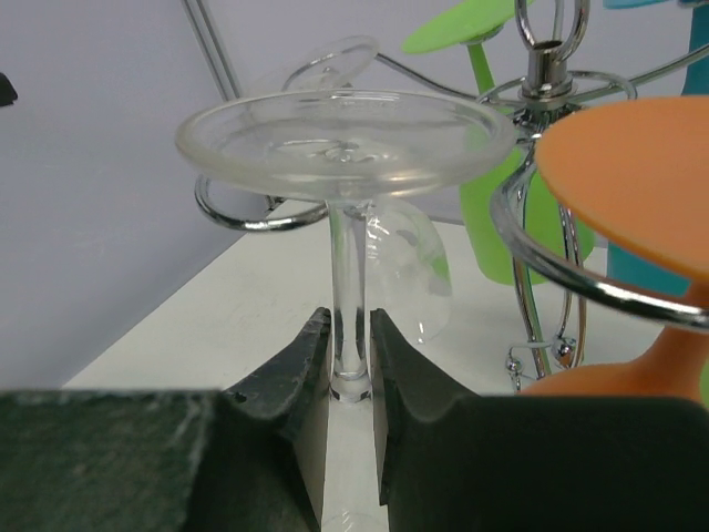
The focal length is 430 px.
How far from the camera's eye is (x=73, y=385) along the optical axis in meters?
0.59

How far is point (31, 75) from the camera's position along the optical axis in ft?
1.85

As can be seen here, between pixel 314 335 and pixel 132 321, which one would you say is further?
pixel 132 321

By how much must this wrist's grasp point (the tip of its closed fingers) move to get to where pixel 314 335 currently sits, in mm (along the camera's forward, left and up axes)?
(-34, 10, 0)

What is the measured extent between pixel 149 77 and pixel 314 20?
285 millimetres

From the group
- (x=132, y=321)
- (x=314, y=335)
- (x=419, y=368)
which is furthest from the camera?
(x=132, y=321)

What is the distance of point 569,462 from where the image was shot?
0.103ft

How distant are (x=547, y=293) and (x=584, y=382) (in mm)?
426

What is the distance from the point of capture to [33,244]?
2.001 feet

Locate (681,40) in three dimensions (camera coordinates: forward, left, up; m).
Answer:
(0.409, -0.311, 0.218)

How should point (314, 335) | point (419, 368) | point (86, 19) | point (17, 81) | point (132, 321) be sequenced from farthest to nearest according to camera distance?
point (132, 321) → point (86, 19) → point (17, 81) → point (314, 335) → point (419, 368)

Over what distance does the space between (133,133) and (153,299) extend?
0.943ft

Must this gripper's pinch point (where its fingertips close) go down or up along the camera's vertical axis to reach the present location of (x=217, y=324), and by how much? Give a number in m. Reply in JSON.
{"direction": "down", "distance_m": 0.061}

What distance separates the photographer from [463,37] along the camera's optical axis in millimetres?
213

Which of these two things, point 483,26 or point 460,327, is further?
point 460,327

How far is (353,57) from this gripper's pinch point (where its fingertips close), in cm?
13.7

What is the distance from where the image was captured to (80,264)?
665 millimetres

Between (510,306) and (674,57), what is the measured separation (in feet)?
0.97

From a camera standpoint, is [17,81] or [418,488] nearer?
[418,488]

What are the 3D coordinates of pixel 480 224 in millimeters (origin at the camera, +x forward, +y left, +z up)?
(284, -82, 29)

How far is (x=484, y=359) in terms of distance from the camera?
461 millimetres

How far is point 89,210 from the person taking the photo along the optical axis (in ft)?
2.16

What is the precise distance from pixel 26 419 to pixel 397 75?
25.04 inches

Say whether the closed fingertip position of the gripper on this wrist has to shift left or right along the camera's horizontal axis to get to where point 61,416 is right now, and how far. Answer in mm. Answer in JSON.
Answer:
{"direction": "left", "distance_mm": 22}

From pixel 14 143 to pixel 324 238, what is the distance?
44.6 cm

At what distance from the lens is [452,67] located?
0.55 m

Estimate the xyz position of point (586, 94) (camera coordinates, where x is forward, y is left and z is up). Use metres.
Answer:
(0.154, -0.083, 0.063)
